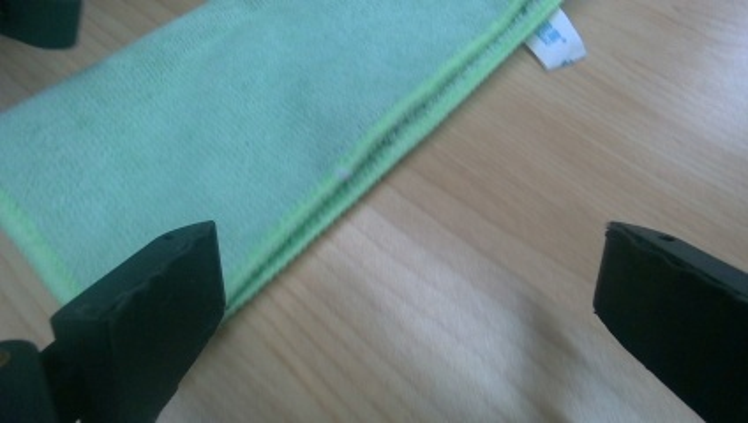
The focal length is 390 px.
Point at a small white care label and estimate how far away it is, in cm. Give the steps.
Pixel: (554, 43)
Endpoints: (542, 25), (574, 63)
Size in the image = sqrt((574 - 542)**2 + (63 - 25)**2) = 50 px
True size ~ 2.2 cm
Distance = focal length * true size / size in the image = 390 * 2.2 / 50 = 17.2 cm
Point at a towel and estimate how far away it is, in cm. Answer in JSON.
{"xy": [246, 118], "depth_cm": 15.1}
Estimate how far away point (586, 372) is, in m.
0.105
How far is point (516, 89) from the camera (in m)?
0.157
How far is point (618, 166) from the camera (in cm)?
13.7
